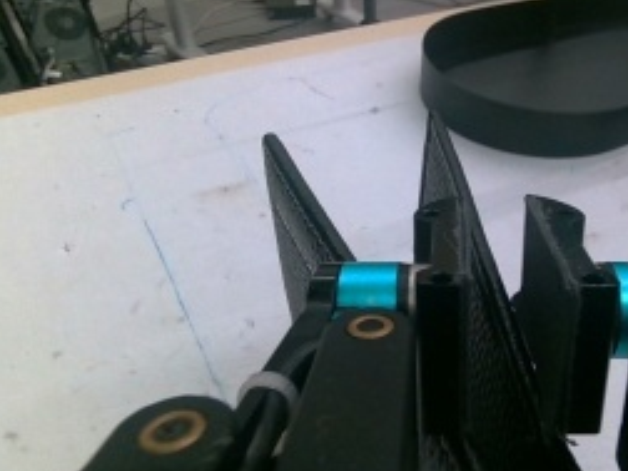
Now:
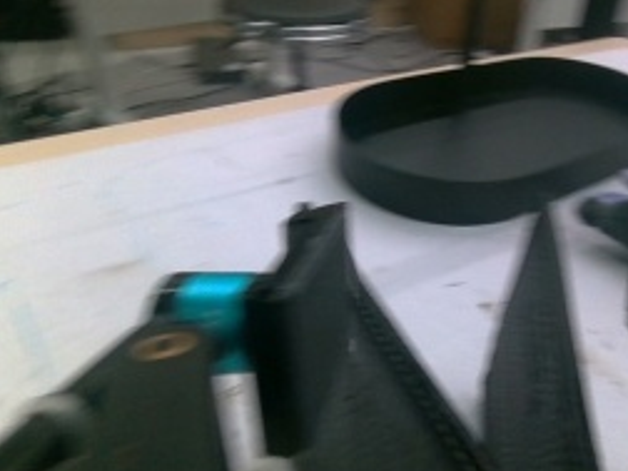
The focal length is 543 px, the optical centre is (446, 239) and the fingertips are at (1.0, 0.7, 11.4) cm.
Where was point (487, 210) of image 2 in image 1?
[580, 142]
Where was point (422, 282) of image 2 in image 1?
[515, 212]
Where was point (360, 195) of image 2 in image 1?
[450, 126]
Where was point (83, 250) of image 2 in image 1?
[195, 172]
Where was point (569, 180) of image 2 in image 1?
out of view
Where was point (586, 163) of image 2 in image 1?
out of view
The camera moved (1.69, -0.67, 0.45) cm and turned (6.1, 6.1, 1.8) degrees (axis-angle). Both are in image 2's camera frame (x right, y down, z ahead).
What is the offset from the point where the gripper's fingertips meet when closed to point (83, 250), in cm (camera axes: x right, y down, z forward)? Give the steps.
Same point in image 1: (195, 172)
Lens distortion: small
Without the rotation = (195, 172) rotated by (-6.1, -6.1, -1.8) degrees = (122, 237)
Disparity in x = 122 - 83 = 39 px
Pixels from centre = 122 - 446 = -324 px
Depth = (focal length * move right - pixels from centre * move ahead) / disparity = (543 * 1.69 - (-324) * 0.45) / 39 = (917.67 - (-145.8)) / 39 = 1063.47 / 39 = 27.3 cm
Right of the camera ~ -18.5 cm
Down from the camera ~ 0.6 cm
Offset = (right, down, depth) - fingertips = (-18.5, 0.6, 27.3) - (1.0, 0.7, 11.4) = (-19.5, -0.1, 15.9) cm
Between the fingers? no
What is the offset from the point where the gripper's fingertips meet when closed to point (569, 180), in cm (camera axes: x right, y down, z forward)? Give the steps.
Same point in image 1: out of view, so can't triangulate
Depth ~ 34.7 cm
Right of the camera = (x - centre x) * depth / focal length = (569 - 446) * 34.7 / 543 = 7.9 cm
Down from the camera = (y - centre y) * depth / focal length = (180 - 239) * 34.7 / 543 = -3.8 cm
Offset = (right, down, depth) - fingertips = (7.9, -3.8, 34.7) - (1.0, 0.7, 11.4) = (6.9, -4.5, 23.3) cm
Between the fingers? no
